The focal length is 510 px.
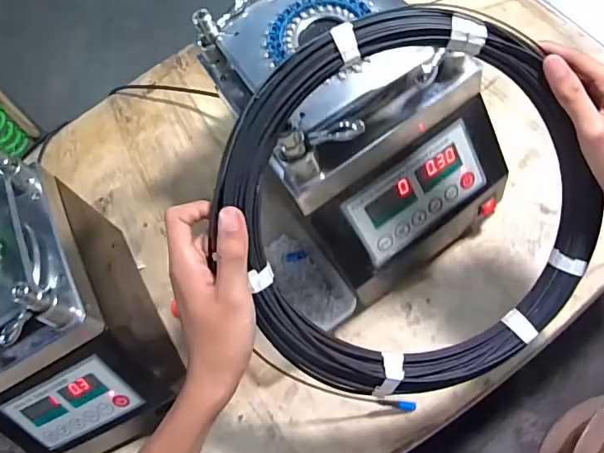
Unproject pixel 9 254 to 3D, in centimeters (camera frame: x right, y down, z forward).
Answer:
(-28.7, 4.1, 44.5)

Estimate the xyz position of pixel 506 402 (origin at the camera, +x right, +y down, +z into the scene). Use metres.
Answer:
(0.511, 0.476, 1.188)

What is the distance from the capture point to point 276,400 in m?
0.610

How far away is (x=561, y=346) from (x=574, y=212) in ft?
3.176

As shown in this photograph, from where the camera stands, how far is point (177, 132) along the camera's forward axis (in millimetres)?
797

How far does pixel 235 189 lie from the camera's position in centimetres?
36.2

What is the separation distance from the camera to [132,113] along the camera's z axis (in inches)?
33.00

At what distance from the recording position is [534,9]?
72.9cm

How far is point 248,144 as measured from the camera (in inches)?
13.94

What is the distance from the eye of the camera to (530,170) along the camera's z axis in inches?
25.07

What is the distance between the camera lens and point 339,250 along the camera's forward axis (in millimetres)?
507

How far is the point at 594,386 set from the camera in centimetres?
114.8

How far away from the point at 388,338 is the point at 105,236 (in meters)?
0.442

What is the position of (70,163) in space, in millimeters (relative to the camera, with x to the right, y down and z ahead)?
(-413, -97, 835)
